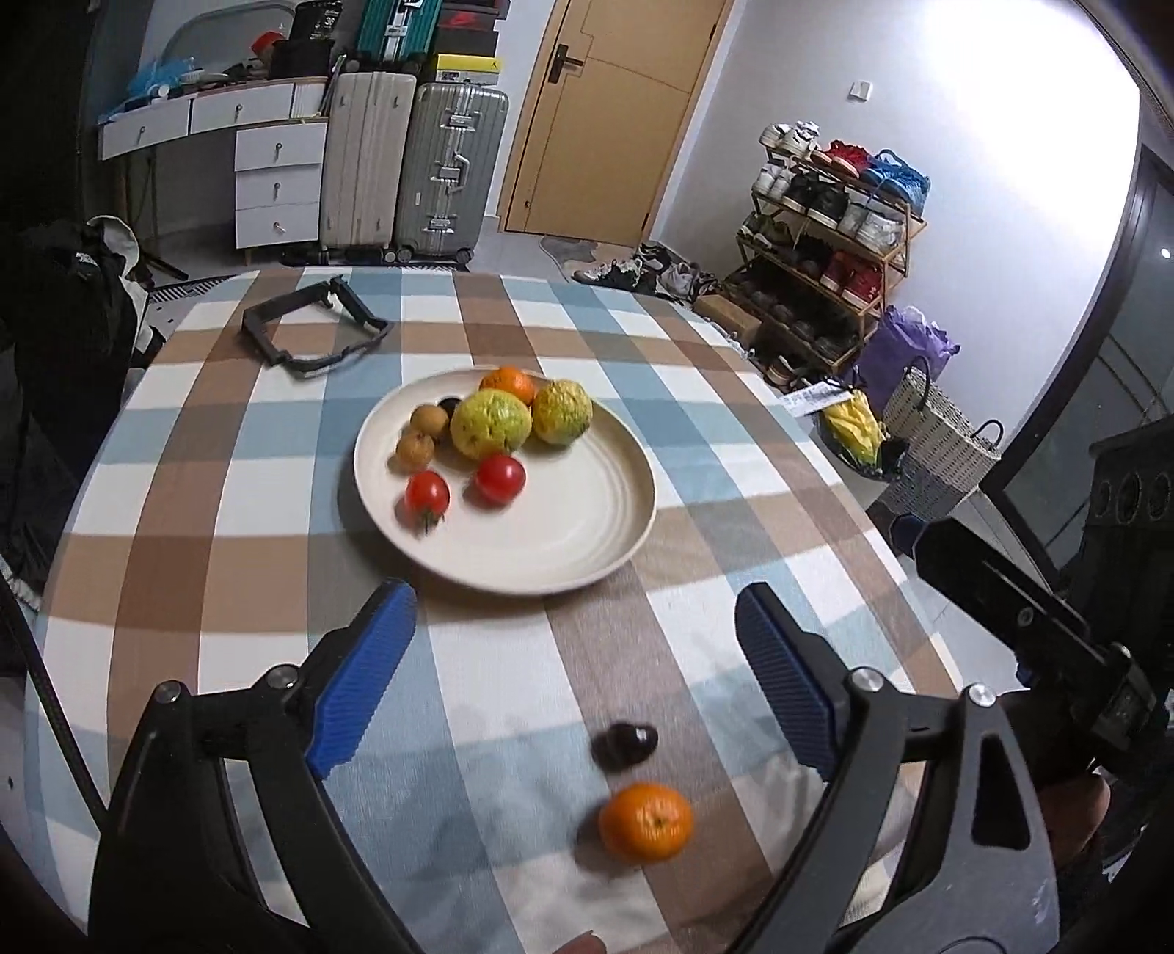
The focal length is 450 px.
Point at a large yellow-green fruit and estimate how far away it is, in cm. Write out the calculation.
Location: (489, 423)
Endpoints: (464, 456), (514, 395)
Size in pixels = sqrt((514 - 464)^2 + (456 - 395)^2) = 79 px
Actual size: about 5.0 cm
Depth = focal length * actual size / size in pixels = 450 * 5.0 / 79 = 28.5 cm
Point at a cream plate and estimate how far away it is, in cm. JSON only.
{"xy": [587, 514], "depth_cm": 30.1}
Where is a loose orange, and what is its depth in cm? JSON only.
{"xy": [645, 821], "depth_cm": 14.1}
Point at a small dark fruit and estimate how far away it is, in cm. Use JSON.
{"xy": [623, 743], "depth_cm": 18.0}
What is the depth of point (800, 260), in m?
1.42
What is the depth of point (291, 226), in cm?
128.2
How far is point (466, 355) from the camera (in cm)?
40.8
